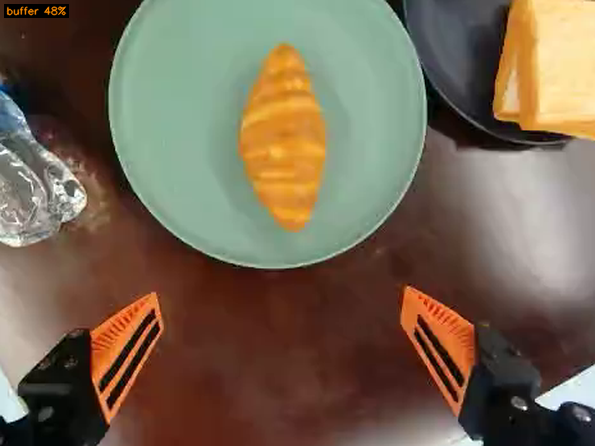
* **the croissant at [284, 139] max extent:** 13.8 cm.
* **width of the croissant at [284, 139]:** 6.5 cm.
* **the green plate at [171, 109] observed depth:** 24.7 cm.
